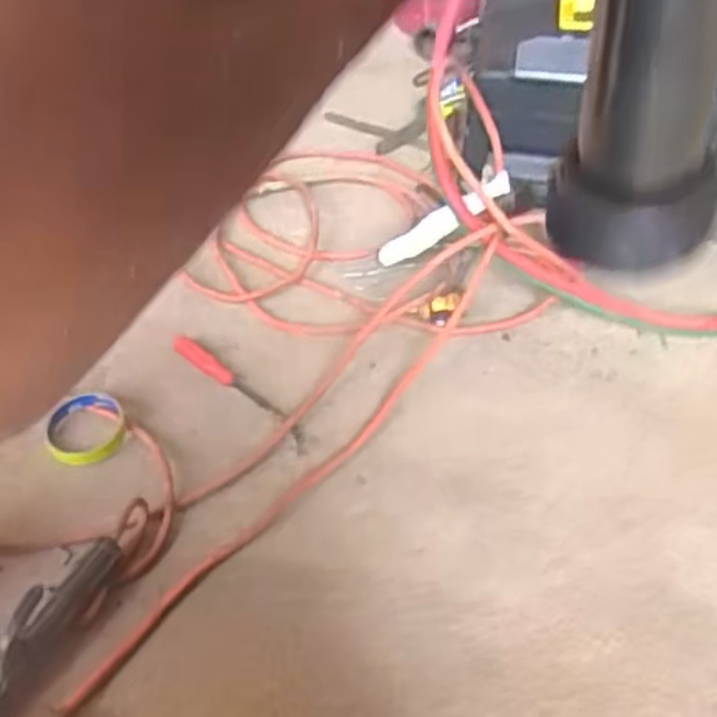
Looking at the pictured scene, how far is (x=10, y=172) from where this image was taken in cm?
17.3

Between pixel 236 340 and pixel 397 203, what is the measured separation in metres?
0.439

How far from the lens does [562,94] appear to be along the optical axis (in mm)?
1195

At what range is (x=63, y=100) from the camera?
0.491ft

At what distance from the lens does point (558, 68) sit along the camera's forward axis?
45.55 inches

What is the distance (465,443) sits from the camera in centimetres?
94.4

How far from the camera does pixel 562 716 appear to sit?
726 mm

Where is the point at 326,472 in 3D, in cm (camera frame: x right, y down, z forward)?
(-3.3, 11.4, 89.9)

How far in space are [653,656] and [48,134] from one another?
73.9cm

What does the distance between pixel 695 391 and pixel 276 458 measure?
0.468m

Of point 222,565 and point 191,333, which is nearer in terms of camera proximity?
point 222,565

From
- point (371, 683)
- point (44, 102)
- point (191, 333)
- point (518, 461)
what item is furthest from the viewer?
point (191, 333)

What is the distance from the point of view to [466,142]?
1.324 m

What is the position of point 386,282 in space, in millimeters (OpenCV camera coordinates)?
(32, -91, 1112)

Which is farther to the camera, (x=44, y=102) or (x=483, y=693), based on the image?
(x=483, y=693)

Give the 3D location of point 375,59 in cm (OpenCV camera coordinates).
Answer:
(2.4, -47.7, 147.4)

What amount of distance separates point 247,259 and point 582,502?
1.734 ft

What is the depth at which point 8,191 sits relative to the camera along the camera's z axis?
0.178 meters

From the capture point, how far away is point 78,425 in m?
0.922

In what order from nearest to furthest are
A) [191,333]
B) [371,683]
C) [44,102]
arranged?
[44,102]
[371,683]
[191,333]

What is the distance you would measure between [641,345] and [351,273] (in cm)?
35.2

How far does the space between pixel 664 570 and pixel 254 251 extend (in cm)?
62.9
